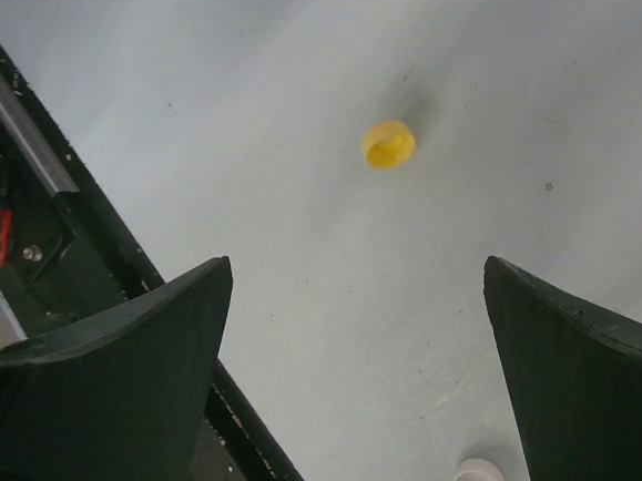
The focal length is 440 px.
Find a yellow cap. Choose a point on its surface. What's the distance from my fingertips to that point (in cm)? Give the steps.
Where the fingertips would meet: at (356, 266), depth ≈ 14.9 cm
Yellow cap: at (388, 143), depth ≈ 24.7 cm
Ahead = object depth − fingertip depth = 24.7 − 14.9 = 9.8 cm
Right of the fingertips ≈ 1.8 cm
Down from the fingertips ≈ -5.9 cm
Total distance = √(ahead² + right² + down²) = √(9.8² + 1.8² + (-5.9)²) = 11.6 cm
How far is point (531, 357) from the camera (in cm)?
10.8
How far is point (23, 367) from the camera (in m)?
0.059
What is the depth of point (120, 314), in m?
0.095
